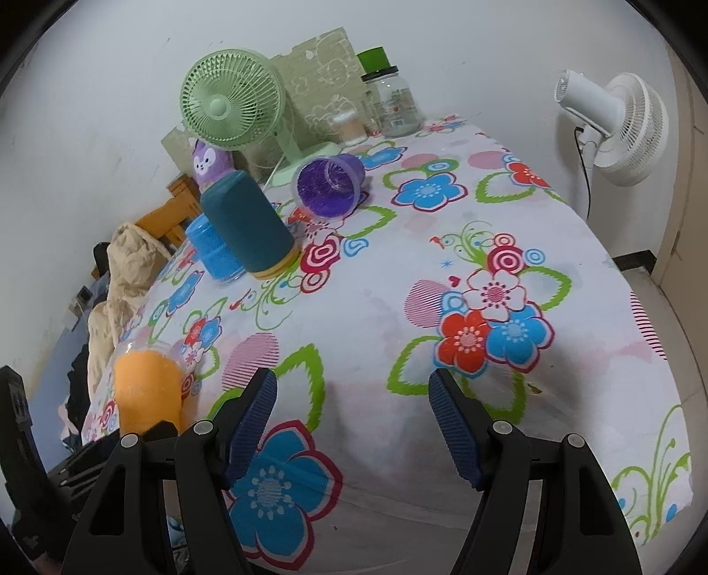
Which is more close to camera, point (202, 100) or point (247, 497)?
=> Point (247, 497).
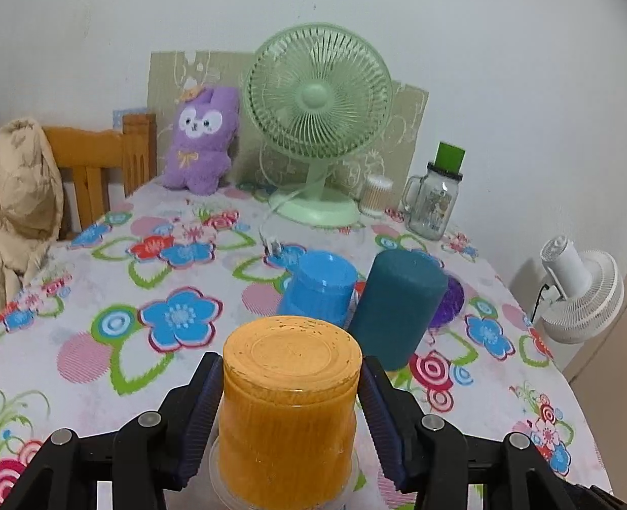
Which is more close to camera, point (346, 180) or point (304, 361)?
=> Point (304, 361).
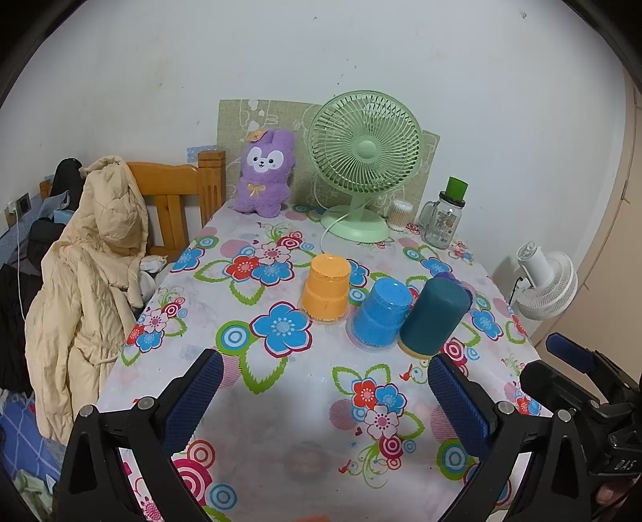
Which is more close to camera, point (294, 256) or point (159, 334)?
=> Point (159, 334).
